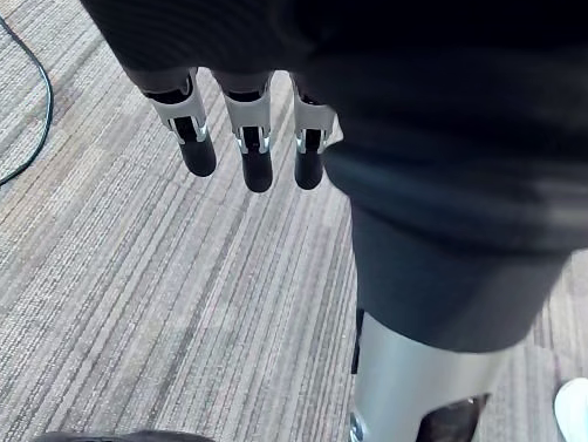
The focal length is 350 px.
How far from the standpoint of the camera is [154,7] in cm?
6.9

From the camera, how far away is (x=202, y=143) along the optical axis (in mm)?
163

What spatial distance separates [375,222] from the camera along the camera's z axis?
0.061m

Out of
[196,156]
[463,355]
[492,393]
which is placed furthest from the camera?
[492,393]

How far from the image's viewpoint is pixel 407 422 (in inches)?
3.43

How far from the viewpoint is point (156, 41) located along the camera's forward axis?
77 millimetres

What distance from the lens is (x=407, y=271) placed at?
60 millimetres

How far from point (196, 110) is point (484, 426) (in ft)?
1.584

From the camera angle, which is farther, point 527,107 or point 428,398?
point 428,398

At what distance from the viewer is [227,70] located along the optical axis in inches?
3.13

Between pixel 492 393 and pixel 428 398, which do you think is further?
pixel 492 393

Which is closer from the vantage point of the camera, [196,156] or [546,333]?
[196,156]

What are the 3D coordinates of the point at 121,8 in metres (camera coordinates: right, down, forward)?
(-0.032, -0.040, 0.071)

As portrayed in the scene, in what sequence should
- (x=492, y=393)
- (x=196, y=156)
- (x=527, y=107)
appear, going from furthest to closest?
(x=492, y=393)
(x=196, y=156)
(x=527, y=107)

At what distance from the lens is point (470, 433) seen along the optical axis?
8.8 centimetres

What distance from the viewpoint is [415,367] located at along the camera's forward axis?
74mm

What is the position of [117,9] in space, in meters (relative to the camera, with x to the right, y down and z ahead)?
(-0.033, -0.040, 0.071)

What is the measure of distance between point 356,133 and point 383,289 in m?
0.029

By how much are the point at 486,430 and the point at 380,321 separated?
46.8 cm

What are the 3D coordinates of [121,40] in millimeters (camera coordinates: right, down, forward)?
(-36, -38, 79)

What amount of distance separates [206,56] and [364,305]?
6.1cm
